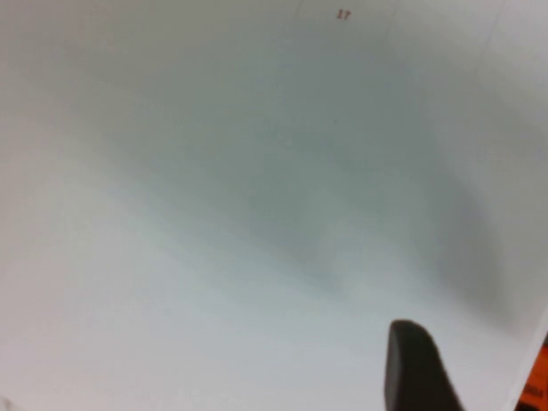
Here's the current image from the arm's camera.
[request] At what distance from the camera does the point near (261, 213) appear? Roughly is fine. Say it as you would aloud.
[reply] Sixteen centimetres
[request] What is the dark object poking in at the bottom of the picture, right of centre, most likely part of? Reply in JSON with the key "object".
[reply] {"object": "the gripper"}
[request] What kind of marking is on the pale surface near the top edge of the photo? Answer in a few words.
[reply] small dark reddish printed characters
[request] Please tell me the depth of the surface at (35, 267) as seen from the camera. Roughly is fine. Say it as you would aloud.
[reply] Eighteen centimetres
[request] Give the depth of the surface at (503, 321) relative to the camera. Roughly is fine. Say it as you would aloud.
[reply] Fourteen centimetres
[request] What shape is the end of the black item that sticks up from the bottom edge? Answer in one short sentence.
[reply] It has a blunt, rounded tip.
